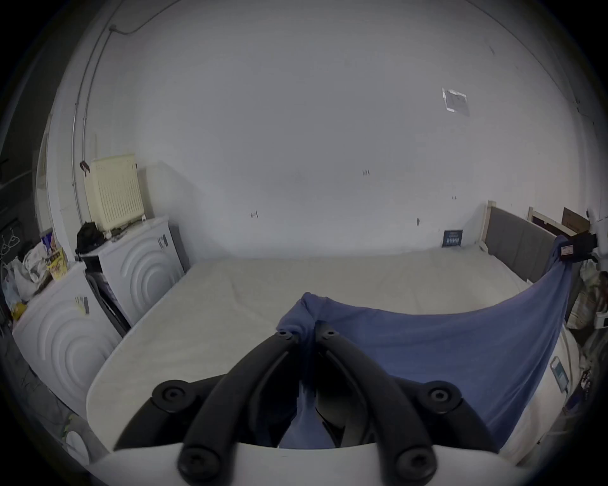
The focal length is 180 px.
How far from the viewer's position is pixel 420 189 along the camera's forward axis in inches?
34.24

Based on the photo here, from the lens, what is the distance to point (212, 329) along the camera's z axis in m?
0.54

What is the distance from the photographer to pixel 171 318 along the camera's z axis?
57.1cm

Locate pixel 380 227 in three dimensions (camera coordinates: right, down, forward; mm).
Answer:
(440, -93, 980)

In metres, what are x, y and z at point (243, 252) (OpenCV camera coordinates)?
(-0.391, 0.054, 1.128)

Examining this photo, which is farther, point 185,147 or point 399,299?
point 185,147

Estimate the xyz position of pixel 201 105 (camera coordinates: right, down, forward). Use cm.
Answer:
(-62.8, -84.7, 76.9)

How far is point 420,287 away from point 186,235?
1454 mm

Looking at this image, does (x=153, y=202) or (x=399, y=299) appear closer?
(x=399, y=299)

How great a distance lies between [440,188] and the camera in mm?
846

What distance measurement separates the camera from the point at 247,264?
97.7 cm

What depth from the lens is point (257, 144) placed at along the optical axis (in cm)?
86.5

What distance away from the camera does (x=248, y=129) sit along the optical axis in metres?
0.83

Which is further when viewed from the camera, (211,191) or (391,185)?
(211,191)

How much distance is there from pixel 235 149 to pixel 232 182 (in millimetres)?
193

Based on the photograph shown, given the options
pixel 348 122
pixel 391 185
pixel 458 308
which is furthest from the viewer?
pixel 391 185

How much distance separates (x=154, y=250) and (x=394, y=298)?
1273 mm

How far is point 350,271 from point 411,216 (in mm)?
511

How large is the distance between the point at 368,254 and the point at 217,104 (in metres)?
1.26

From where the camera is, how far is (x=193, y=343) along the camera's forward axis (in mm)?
475

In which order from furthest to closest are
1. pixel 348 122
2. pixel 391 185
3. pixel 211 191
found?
pixel 211 191 → pixel 391 185 → pixel 348 122

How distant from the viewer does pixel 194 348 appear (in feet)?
1.50

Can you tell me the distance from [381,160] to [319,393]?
1.01 metres
